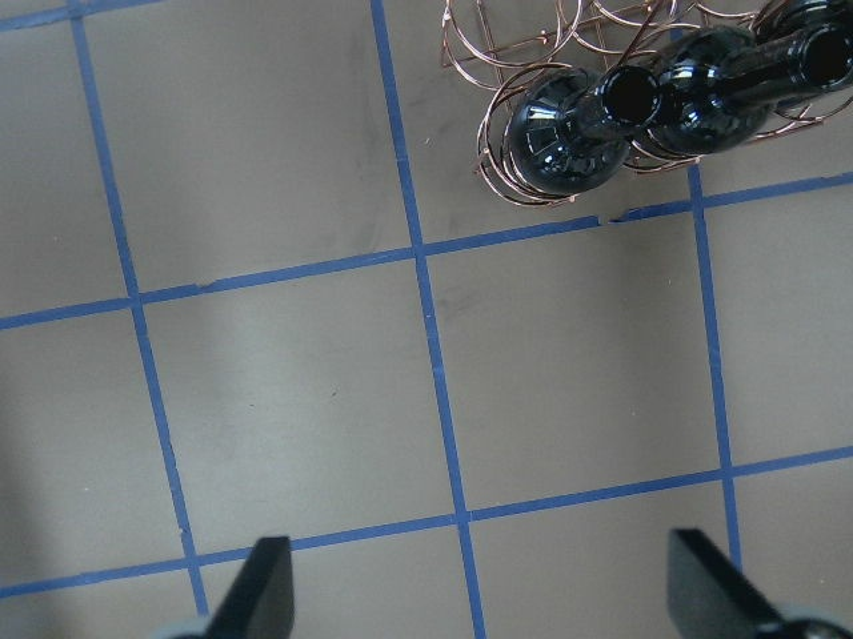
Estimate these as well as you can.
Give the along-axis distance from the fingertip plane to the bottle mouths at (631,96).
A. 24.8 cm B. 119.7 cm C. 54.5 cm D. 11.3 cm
D. 11.3 cm

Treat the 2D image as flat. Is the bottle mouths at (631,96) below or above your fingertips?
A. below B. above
B. above

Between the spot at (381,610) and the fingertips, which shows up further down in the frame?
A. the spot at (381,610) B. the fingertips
A. the spot at (381,610)

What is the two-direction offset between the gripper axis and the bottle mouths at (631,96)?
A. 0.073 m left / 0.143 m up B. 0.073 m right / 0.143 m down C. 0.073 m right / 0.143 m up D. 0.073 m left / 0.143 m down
C. 0.073 m right / 0.143 m up

